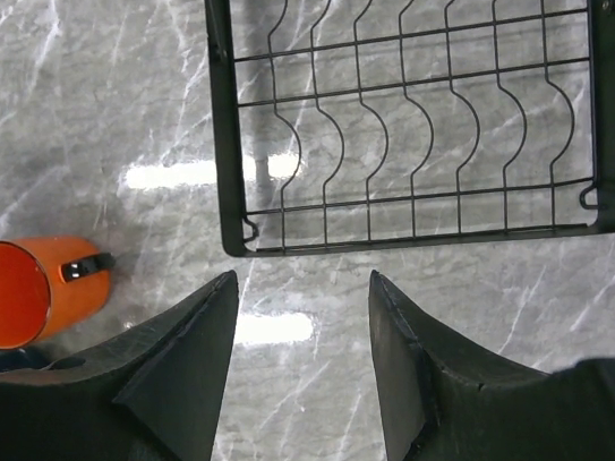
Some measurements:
Quick one: depth of the spot at pixel (239, 2)?
A. 15.6 centimetres
B. 38.9 centimetres
C. 24.6 centimetres
Answer: B
What's the distance from my viewpoint to the spot at pixel (473, 239)?
A. 17.7 centimetres
B. 4.4 centimetres
C. 8.9 centimetres
D. 35.4 centimetres
Answer: D
Please estimate how far the spot at pixel (454, 276) lies from the spot at pixel (239, 2).
A. 9.3 centimetres
B. 16.8 centimetres
C. 30.2 centimetres
D. 54.2 centimetres
Answer: C
If I'm looking through this camera, how far away is the spot at pixel (379, 5)?
A. 7.9 centimetres
B. 36.9 centimetres
C. 17.0 centimetres
Answer: B
Which one is less deep in the scene, the spot at pixel (103, 391) or the spot at pixel (564, 201)?
A. the spot at pixel (564, 201)
B. the spot at pixel (103, 391)
Answer: B
